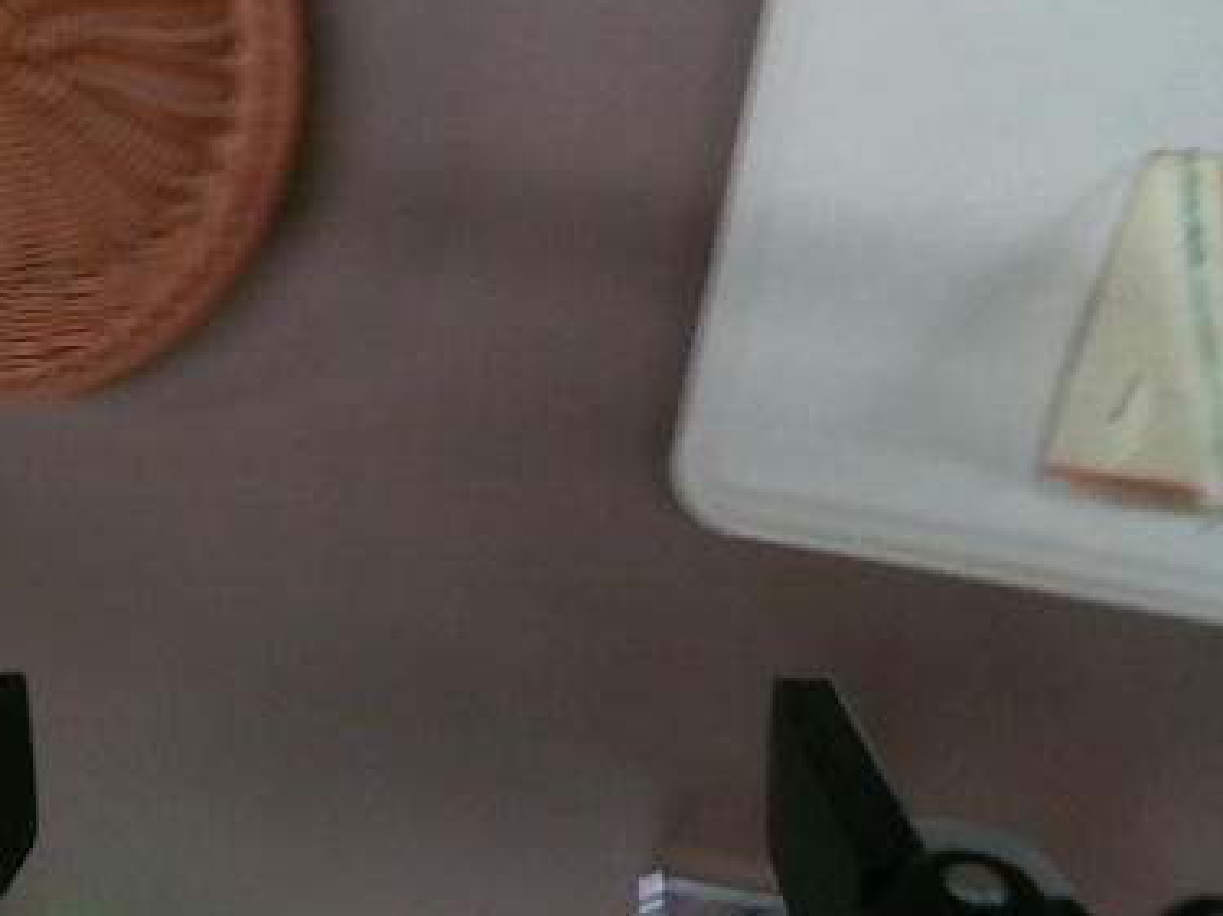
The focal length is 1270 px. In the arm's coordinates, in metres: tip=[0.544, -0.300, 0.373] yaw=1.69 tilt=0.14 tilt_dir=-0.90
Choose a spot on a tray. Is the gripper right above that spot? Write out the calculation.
Tray: at (891, 206)
Going straight down, the gripper lands at: (574, 205)
Offset right in the picture ≈ 0.128 m
Offset up in the picture ≈ 0.002 m
Picture right, in the arm's axes = (cos(yaw), sin(yaw)) = (cos(1.69), sin(1.69)) = (-0.119, 0.993)
Picture up, in the arm's axes = (-sin(yaw), cos(yaw)) = (-0.993, -0.119)
Move = offset right × picture right + offset up × picture up = 0.128 × (-0.119, 0.993) + 0.002 × (-0.993, -0.119) = (-0.017, 0.127) m
Goal = tip + move = (0.544, -0.300) + (-0.017, 0.127) = (0.527, -0.173) m
Distance to move = √((-0.017)² + 0.127²) = 0.128 m
Lined up (within 0.02 m)? 0.128 ≥ 0.02, so no
